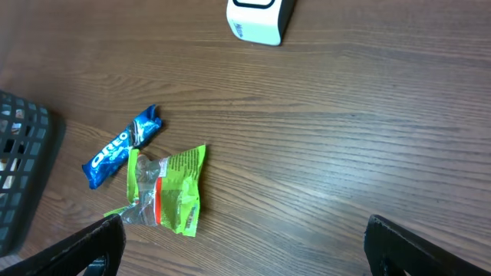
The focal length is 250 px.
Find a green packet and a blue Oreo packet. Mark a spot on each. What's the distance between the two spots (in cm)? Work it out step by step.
Green packet: at (163, 195), depth ≈ 37.7 cm
Blue Oreo packet: at (108, 160), depth ≈ 45.5 cm
Difference in the image plane ≈ 13.4 cm
Depth difference = 45.5 − 37.7 = 7.8 cm
Distance = √(difference in the image plane² + depth difference²) = √(13.4² + 7.8²) = 15.5 cm
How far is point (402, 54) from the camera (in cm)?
33.8
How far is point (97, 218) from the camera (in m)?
0.485
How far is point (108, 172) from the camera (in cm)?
46.4
